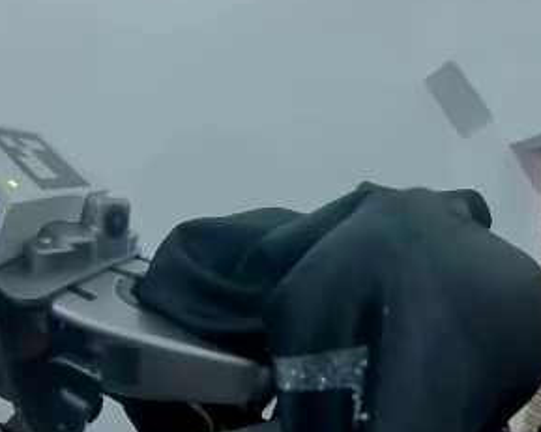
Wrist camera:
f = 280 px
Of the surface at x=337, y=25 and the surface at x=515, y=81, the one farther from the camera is the surface at x=337, y=25.
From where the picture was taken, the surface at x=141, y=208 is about 73 centimeters away.
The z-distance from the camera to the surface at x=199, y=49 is 79 centimeters.
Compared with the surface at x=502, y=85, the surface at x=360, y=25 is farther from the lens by 18 centimeters.
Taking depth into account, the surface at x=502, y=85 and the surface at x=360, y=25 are 47 centimeters apart.
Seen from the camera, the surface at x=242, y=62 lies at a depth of 78 centimeters.
